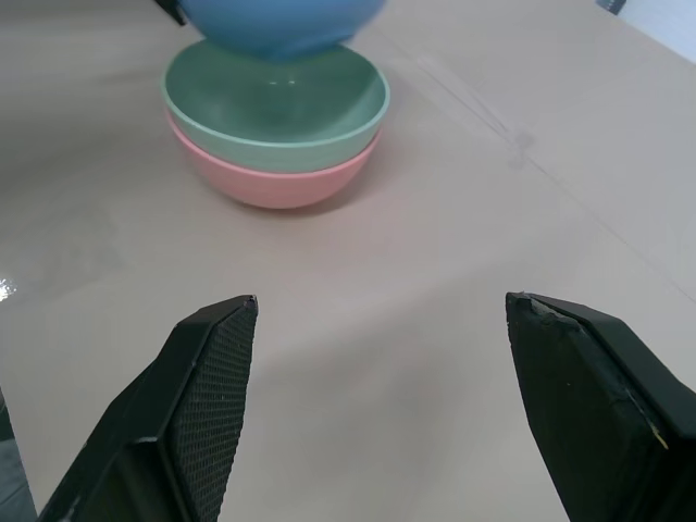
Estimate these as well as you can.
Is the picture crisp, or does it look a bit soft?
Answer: The picture looks a bit soft, without much fine detail.
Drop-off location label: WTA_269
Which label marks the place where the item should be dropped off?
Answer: WTA_269
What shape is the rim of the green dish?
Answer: The rim of the green dish is round.
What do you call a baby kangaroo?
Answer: A joey
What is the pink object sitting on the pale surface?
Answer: It is a pink bowl with a green one nested inside it.
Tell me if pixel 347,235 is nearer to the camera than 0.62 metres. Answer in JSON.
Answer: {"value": true}
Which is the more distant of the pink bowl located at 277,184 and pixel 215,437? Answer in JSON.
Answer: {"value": "pink bowl located at 277,184"}
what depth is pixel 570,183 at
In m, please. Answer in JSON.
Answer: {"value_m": 0.360}
